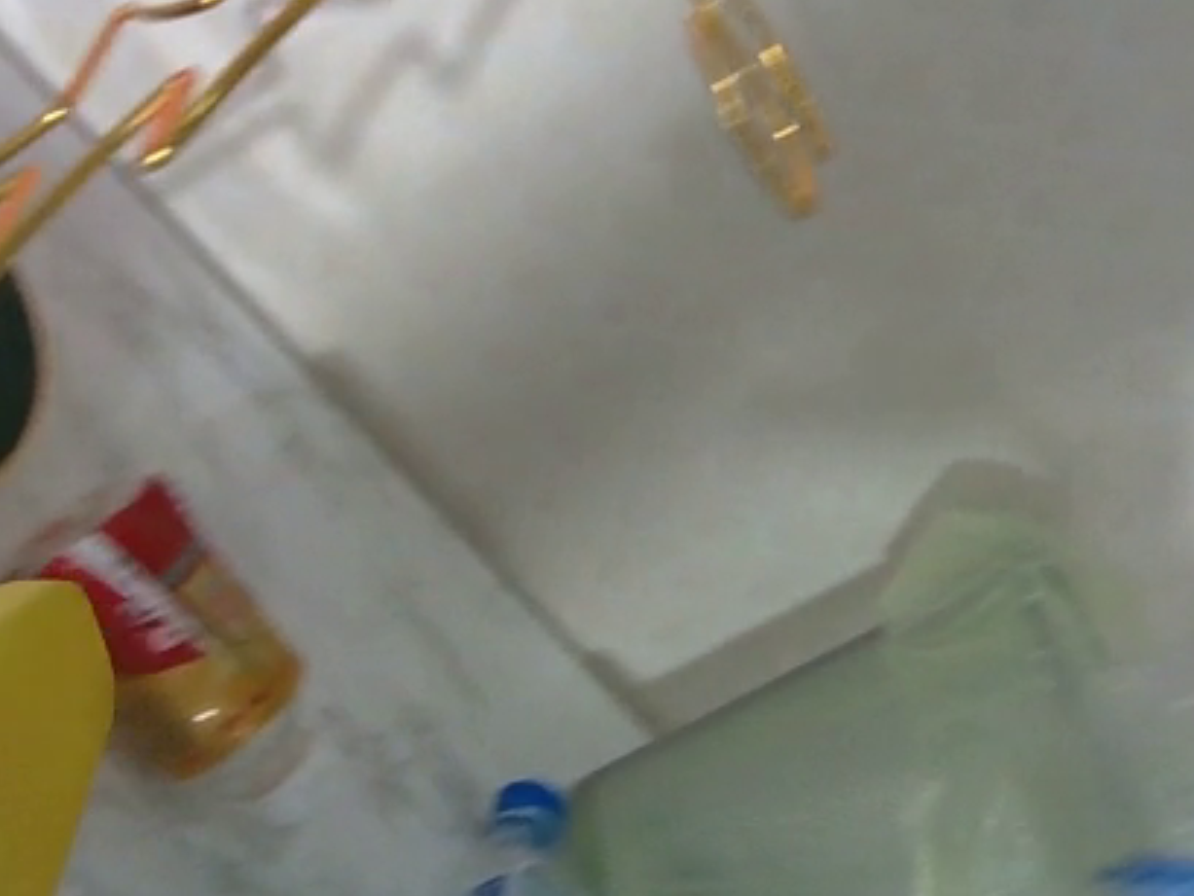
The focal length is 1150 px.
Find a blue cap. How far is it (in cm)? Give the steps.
Location: (532, 804)
Edge pixels: (498, 794), (566, 828)
Apparent size = sqrt((566 - 498)^2 + (828 - 794)^2) = 76 px
Actual size: about 3.4 cm
Depth = focal length * actual size / apparent size = 1150 * 3.4 / 76 = 51.4 cm
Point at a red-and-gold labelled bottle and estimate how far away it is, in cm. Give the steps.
Location: (208, 672)
Edge pixels: (74, 521), (242, 742)
Apparent size = sqrt((242 - 74)^2 + (742 - 521)^2) = 278 px
Actual size: about 9.1 cm
Depth = focal length * actual size / apparent size = 1150 * 9.1 / 278 = 37.6 cm
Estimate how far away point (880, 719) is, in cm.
49.2
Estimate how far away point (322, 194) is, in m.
0.557
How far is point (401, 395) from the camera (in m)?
0.620
